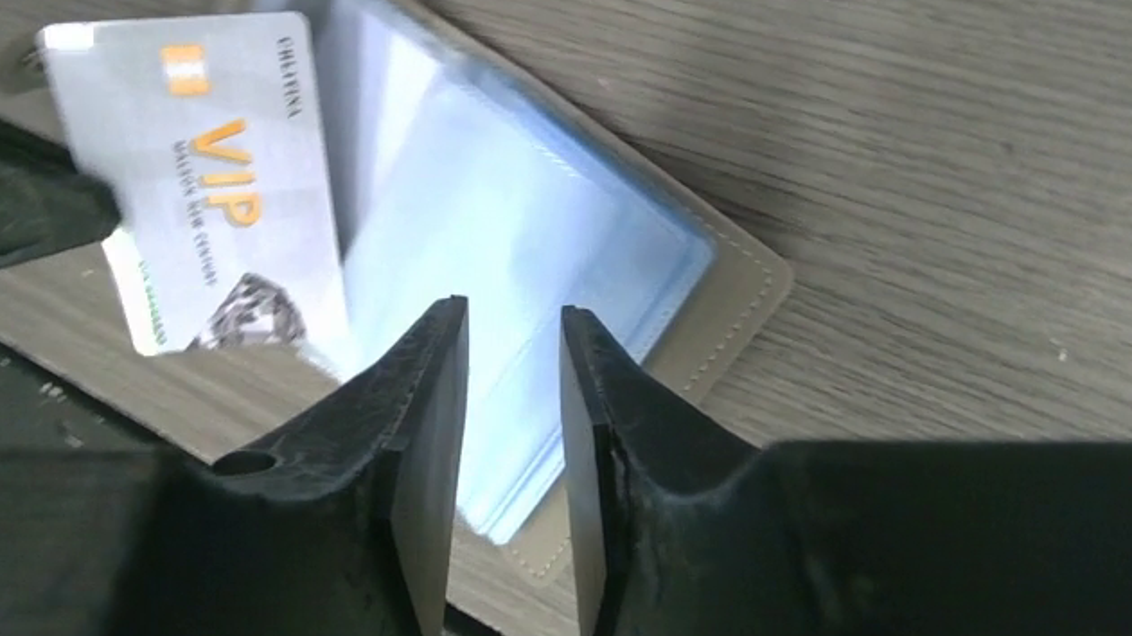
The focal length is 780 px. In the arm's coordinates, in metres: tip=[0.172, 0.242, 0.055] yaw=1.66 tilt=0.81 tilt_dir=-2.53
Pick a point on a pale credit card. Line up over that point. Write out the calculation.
Pale credit card: at (185, 92)
Going straight down, the gripper lands at: (557, 293)
Error right in the image ~ -0.077 m
Error up in the image ~ 0.043 m
Image right, in the arm's axes = (cos(yaw), sin(yaw)) = (cos(1.66), sin(1.66)) = (-0.089, 0.996)
Image up, in the arm's axes = (-sin(yaw), cos(yaw)) = (-0.996, -0.089)
Move = error right * image right + error up * image up = -0.077 * (-0.089, 0.996) + 0.043 * (-0.996, -0.089) = (-0.036, -0.081) m
New position = tip + move = (0.172, 0.242) + (-0.036, -0.081) = (0.136, 0.161) m
Length of the move = sqrt((-0.036)**2 + (-0.081)**2) = 0.089 m
Lined up before the move (within 0.02 m)? 0.089 >= 0.02, so no
